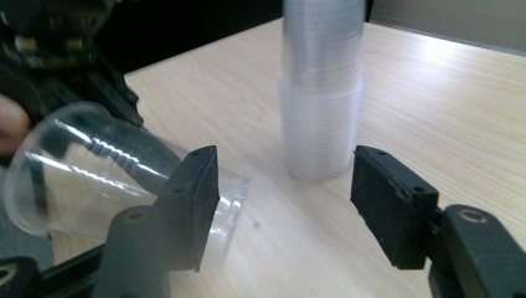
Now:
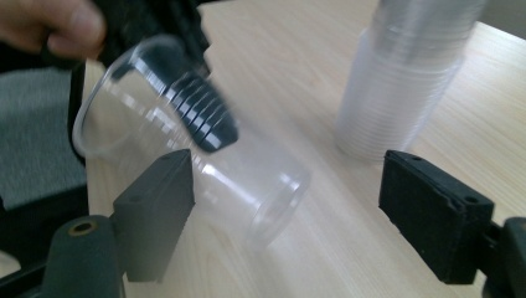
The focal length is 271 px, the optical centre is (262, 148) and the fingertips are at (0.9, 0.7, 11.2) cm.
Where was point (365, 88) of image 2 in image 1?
[295, 119]
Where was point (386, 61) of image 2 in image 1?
[304, 94]
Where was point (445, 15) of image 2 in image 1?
[334, 50]
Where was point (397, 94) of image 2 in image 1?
[322, 119]
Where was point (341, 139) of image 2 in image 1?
[291, 166]
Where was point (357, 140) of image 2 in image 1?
[304, 165]
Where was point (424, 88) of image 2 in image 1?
[343, 109]
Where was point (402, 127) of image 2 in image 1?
[338, 144]
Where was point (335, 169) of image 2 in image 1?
[289, 195]
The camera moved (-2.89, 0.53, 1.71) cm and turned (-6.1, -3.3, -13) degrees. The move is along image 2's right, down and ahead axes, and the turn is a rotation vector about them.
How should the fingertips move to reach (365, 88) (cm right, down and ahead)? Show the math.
Same point in image 1: (295, 119)
Lens distortion: small
With the camera's turn undone = (295, 119) rotated by (6.1, 3.3, 13) degrees = (321, 99)
Parallax in x = 321 - 365 = -44 px
Pixels from centre = 321 - 262 = 59 px
Depth = (focal length * move right - pixels from centre * move ahead) / parallax = (271 * (-2.89) - 59 * 1.71) / (-44) = (-783.19 - 100.89) / (-44) = -884.08 / (-44) = 20.1 cm
Right of the camera = (x - centre x) * depth / focal length = (365 - 262) * 20.1 / 271 = 7.6 cm
Down from the camera = (y - centre y) * depth / focal length = (88 - 148) * 20.1 / 271 = -4.5 cm
From the fingertips = (right, down, depth) - fingertips = (7.6, -4.5, 20.1) - (0.9, 0.7, 11.2) = (6.7, -5.2, 8.9) cm
Between the fingers? no
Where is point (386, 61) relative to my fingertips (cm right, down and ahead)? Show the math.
Same point in image 1: (304, 94)
Lens distortion: small
With the camera's turn undone = (304, 94) rotated by (6.1, 3.3, 13) degrees = (336, 76)
Parallax in x = 336 - 386 = -50 px
Pixels from centre = 336 - 262 = 74 px
Depth = (focal length * move right - pixels from centre * move ahead) / parallax = (271 * (-2.89) - 74 * 1.71) / (-50) = (-783.19 - 126.54) / (-50) = -909.73 / (-50) = 18.2 cm
Right of the camera = (x - centre x) * depth / focal length = (386 - 262) * 18.2 / 271 = 8.3 cm
Down from the camera = (y - centre y) * depth / focal length = (61 - 148) * 18.2 / 271 = -5.8 cm
From the fingertips = (right, down, depth) - fingertips = (8.3, -5.8, 18.2) - (0.9, 0.7, 11.2) = (7.4, -6.5, 7.0) cm
Between the fingers? no
